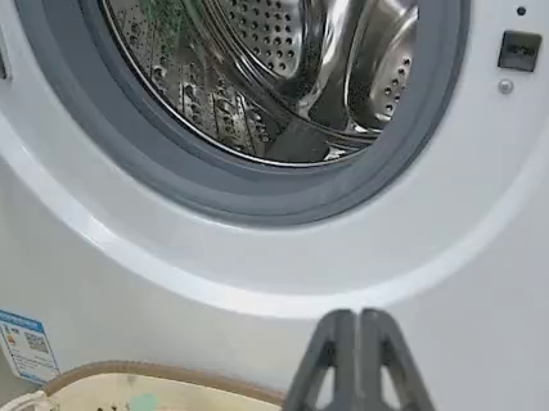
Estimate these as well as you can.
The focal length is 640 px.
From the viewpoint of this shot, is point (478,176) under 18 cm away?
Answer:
No
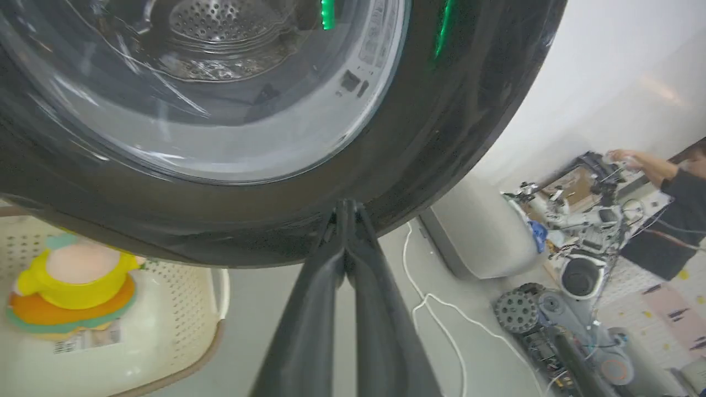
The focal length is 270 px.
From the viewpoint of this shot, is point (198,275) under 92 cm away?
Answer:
Yes
